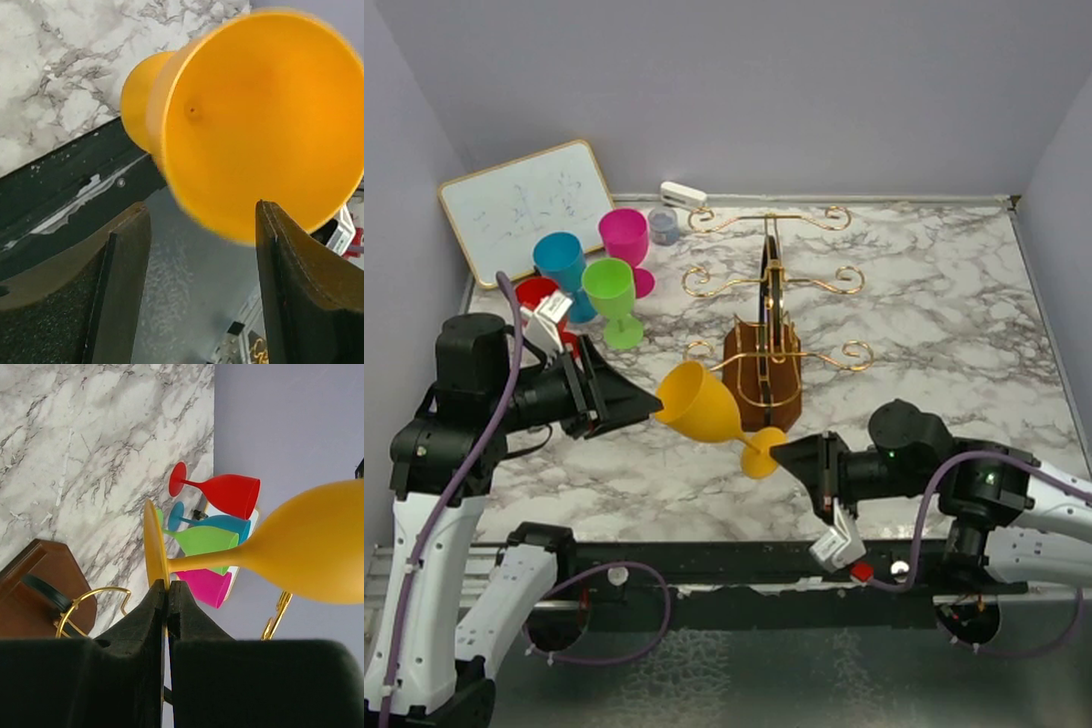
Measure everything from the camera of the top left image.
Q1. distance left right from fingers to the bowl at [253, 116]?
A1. Right: 0.02 m.

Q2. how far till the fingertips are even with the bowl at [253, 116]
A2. ~0.08 m.

